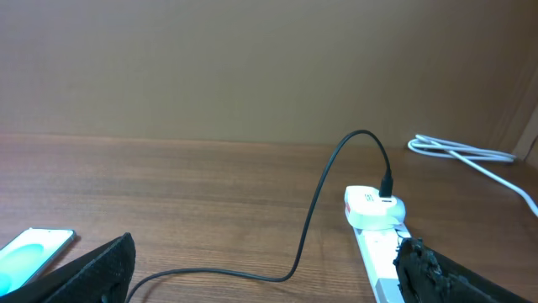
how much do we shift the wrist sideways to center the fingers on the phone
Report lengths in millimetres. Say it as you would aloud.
Left two hundred seventy-nine millimetres.
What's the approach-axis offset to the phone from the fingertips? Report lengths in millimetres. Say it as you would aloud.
One hundred sixty-four millimetres.
